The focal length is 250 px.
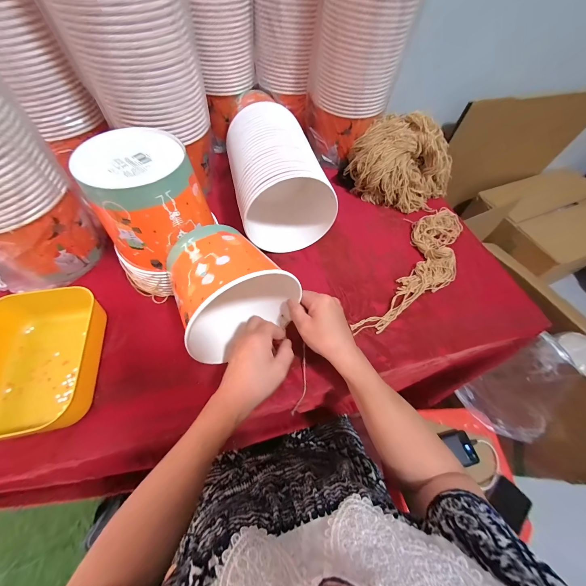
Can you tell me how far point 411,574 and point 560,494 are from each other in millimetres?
1511

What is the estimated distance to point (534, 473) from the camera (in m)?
0.69

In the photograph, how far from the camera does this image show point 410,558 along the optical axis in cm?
20.3

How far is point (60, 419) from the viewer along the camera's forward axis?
29.2 cm

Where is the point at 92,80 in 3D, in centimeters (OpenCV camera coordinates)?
(-29.5, -31.3, 37.4)

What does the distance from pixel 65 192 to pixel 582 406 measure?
1.06 meters

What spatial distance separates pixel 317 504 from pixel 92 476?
306 millimetres

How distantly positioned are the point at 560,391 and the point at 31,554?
164.6 centimetres

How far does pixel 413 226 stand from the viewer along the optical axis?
1.833 feet

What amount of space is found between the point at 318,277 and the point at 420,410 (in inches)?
21.33

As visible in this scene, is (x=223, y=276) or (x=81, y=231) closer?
(x=223, y=276)

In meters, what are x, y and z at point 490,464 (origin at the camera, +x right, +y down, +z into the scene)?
(0.487, 0.423, 0.626)

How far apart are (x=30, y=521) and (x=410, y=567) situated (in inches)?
52.12

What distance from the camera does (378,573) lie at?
0.637 ft

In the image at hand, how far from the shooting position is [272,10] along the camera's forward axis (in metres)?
0.49

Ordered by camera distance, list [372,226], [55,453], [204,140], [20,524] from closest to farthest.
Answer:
[55,453], [204,140], [372,226], [20,524]

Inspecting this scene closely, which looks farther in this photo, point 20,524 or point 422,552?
point 20,524

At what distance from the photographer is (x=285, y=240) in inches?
19.18

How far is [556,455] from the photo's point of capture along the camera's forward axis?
0.62 metres

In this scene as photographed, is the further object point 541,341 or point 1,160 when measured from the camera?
point 541,341

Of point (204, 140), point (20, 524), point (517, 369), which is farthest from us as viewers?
point (20, 524)

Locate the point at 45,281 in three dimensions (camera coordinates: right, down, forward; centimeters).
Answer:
(-40.8, -2.0, 41.8)

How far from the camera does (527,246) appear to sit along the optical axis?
3.458 ft
